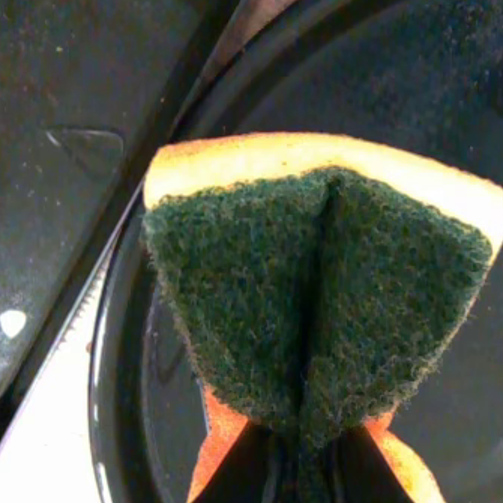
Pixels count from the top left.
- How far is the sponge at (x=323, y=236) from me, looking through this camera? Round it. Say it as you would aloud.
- Seven centimetres.
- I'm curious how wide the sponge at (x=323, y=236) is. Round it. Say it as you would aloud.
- Five centimetres.
